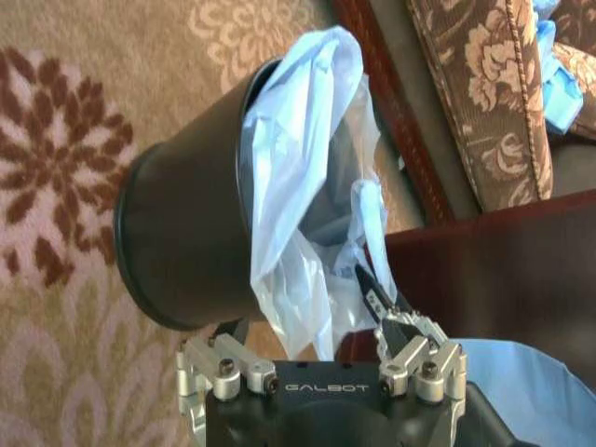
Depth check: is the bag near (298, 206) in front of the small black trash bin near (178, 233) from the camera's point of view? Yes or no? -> yes
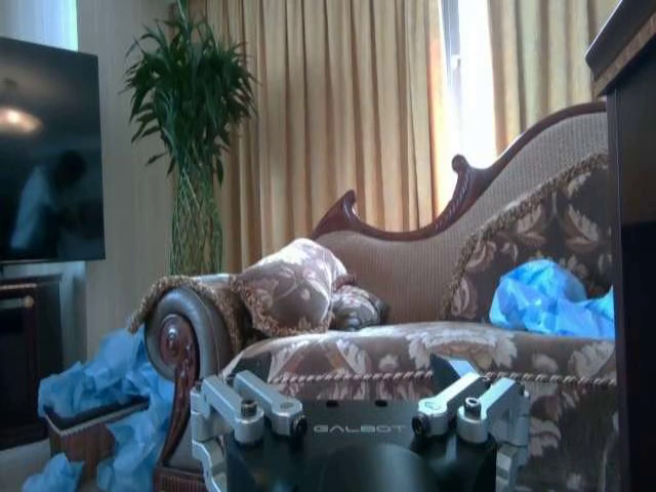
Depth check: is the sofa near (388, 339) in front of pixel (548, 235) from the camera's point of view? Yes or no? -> yes
